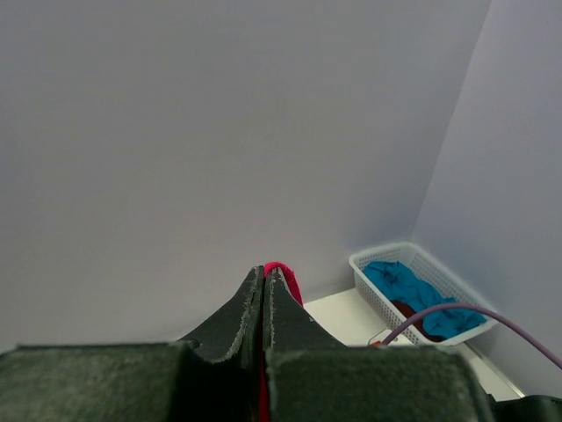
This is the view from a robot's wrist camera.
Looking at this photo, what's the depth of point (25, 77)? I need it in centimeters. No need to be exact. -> roughly 45 centimeters
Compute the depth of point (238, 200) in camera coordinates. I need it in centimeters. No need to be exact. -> roughly 72 centimeters
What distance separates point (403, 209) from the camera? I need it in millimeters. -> roughly 1012 millimeters
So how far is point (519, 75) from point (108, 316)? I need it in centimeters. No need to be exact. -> roughly 104 centimeters
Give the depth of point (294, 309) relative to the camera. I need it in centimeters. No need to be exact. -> roughly 10 centimeters
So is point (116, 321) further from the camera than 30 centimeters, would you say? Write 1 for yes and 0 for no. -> 1
